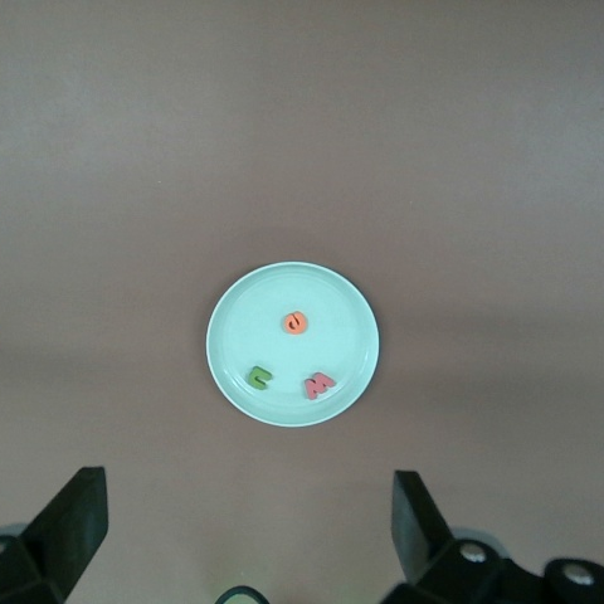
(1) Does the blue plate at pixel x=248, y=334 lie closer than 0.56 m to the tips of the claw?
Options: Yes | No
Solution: Yes
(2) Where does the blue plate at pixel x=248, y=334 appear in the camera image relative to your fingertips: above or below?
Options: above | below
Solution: above
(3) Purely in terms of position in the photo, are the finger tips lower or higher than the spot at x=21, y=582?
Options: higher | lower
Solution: higher
